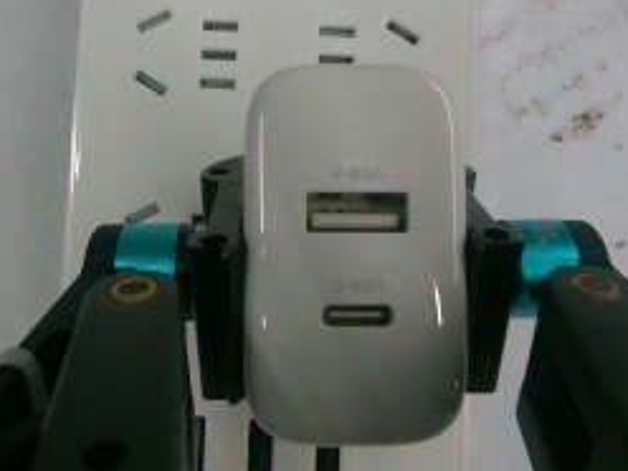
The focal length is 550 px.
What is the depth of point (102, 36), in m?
0.119
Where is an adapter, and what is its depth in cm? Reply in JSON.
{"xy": [353, 201], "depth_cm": 8.2}
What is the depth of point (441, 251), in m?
0.081
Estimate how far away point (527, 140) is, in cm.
14.8
